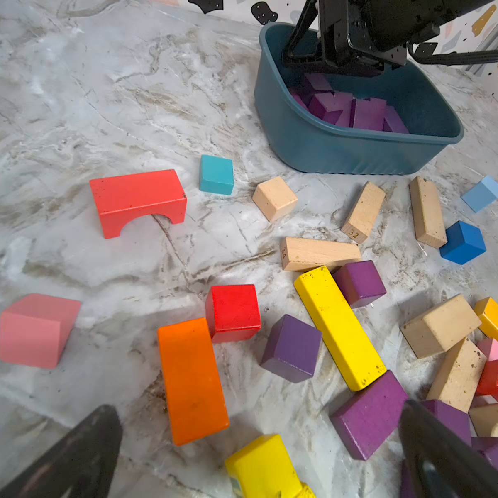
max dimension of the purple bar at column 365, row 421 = 59 mm
